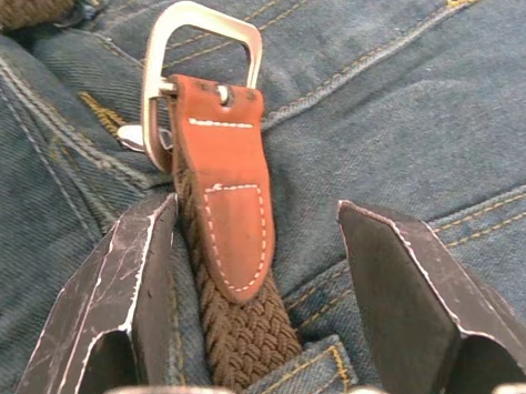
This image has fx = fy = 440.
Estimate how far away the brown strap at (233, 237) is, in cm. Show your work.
True size ≈ 7.7 cm
Opposite edges: (209, 82), (256, 379)
Size in the image = sqrt((256 - 209)^2 + (379 - 82)^2) = 301 px
Distance from the camera = focal length * true size / size in the image = 440 * 7.7 / 301 = 11.3 cm
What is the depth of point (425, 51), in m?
0.169
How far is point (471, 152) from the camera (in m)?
0.154
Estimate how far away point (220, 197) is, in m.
0.115
